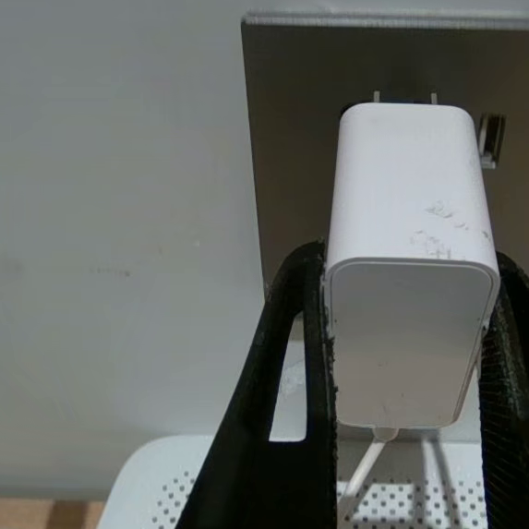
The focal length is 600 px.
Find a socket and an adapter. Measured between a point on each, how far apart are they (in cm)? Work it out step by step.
Socket: pixel (309, 134), depth ≈ 14.6 cm
Adapter: pixel (412, 282), depth ≈ 10.4 cm
Offset across the image ≈ 4.2 cm
Depth offset = 14.6 - 10.4 = 4.2 cm
Total distance = sqrt(offset across the image^2 + depth offset^2) = sqrt(4.2^2 + 4.2^2) = 5.9 cm
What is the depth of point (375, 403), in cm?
12.8
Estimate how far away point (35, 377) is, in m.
0.214
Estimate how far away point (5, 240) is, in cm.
17.9
